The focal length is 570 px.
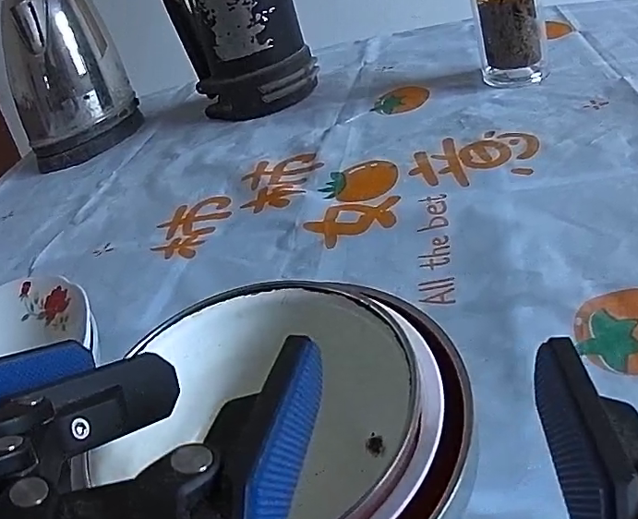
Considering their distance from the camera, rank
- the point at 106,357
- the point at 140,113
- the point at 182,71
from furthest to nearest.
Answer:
the point at 182,71, the point at 140,113, the point at 106,357

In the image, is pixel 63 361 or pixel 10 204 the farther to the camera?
pixel 10 204

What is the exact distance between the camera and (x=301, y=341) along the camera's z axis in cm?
12.6

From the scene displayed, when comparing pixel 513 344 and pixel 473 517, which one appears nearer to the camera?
pixel 473 517

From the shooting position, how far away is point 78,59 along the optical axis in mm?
616

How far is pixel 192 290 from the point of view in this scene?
34.4cm

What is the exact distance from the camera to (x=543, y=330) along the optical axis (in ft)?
0.765

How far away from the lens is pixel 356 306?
6.96 inches

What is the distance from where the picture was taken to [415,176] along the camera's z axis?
1.241ft

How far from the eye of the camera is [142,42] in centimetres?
193.9

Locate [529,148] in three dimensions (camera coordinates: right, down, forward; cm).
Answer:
(14.4, -7.6, 36.5)

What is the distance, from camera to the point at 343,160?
0.432 metres

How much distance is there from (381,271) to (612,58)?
13.63 inches

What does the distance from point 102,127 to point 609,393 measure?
630 mm

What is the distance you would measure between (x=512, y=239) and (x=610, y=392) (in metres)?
0.115

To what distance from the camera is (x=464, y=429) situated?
0.137 m

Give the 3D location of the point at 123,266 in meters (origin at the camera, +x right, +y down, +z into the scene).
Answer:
(-0.143, 0.007, 0.396)

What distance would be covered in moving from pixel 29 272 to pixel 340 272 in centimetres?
28.9

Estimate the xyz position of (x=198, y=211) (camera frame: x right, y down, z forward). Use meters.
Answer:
(-0.093, -0.036, 0.430)

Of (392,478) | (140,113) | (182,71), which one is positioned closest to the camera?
(392,478)

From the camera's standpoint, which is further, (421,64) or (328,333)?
(421,64)

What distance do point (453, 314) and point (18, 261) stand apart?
396mm

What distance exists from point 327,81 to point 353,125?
151 millimetres
